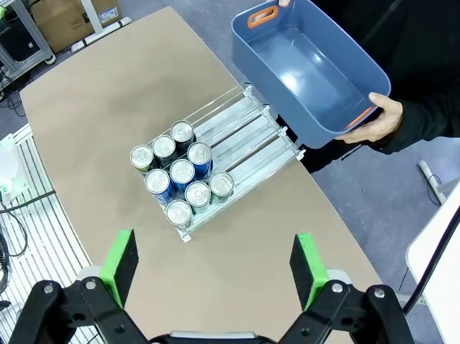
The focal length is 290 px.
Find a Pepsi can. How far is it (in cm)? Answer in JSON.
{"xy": [182, 168], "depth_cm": 59.1}
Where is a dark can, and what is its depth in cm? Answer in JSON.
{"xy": [200, 152], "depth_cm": 60.6}
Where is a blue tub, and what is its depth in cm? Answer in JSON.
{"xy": [305, 65], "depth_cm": 55.4}
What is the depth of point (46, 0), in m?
1.557
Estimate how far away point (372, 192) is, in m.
1.668
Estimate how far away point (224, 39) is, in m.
1.923
